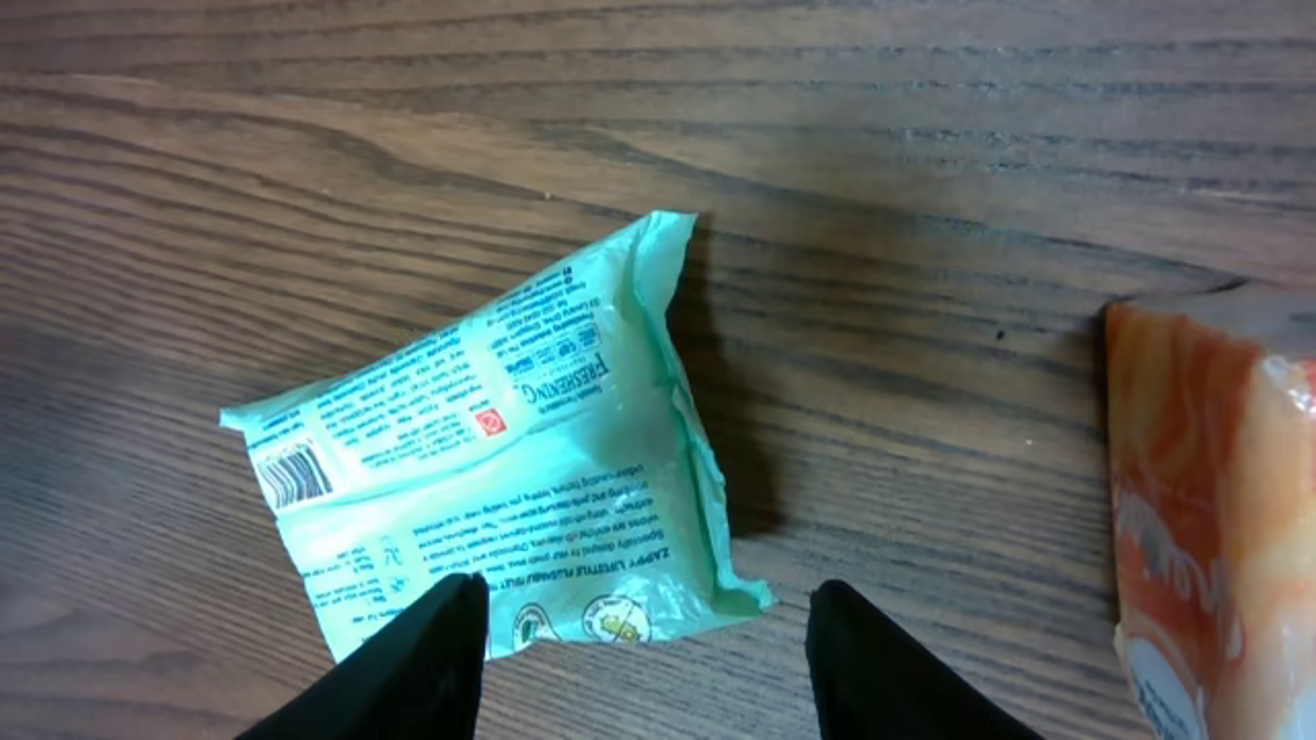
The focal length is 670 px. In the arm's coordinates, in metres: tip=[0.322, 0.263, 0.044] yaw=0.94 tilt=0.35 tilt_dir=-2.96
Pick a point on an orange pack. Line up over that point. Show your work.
Orange pack: at (1214, 512)
Where the gripper would land: (693, 527)
Gap right in the image: about 0.069 m
Gap up in the image: about 0.019 m
Image right, in the arm's axes = (cos(yaw), sin(yaw)) = (cos(0.94), sin(0.94)) = (0.590, 0.808)
Image up, in the arm's axes = (-sin(yaw), cos(yaw)) = (-0.808, 0.590)
Move = gap right * image right + gap up * image up = 0.069 * (0.590, 0.808) + 0.019 * (-0.808, 0.590) = (0.025, 0.067) m
Goal = tip + move = (0.322, 0.263) + (0.025, 0.067) = (0.347, 0.330) m
Length of the move = sqrt(0.025^2 + 0.067^2) = 0.072 m
Already lined up (within 0.02 m)? 0.072 >= 0.02, so no
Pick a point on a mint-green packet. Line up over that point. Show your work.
Mint-green packet: at (494, 463)
Where the gripper would land: (693, 527)
Gap right in the image: about -0.040 m
Gap up in the image: about 0.008 m
Image right, in the arm's axes = (cos(yaw), sin(yaw)) = (cos(0.94), sin(0.94)) = (0.590, 0.808)
Image up, in the arm's axes = (-sin(yaw), cos(yaw)) = (-0.808, 0.590)
Move = gap right * image right + gap up * image up = -0.040 * (0.590, 0.808) + 0.008 * (-0.808, 0.590) = (-0.030, -0.028) m
Goal = tip + move = (0.322, 0.263) + (-0.030, -0.028) = (0.292, 0.235) m
Length of the move = sqrt((-0.030)^2 + (-0.028)^2) = 0.041 m
Already lined up (within 0.02 m)? 0.041 >= 0.02, so no
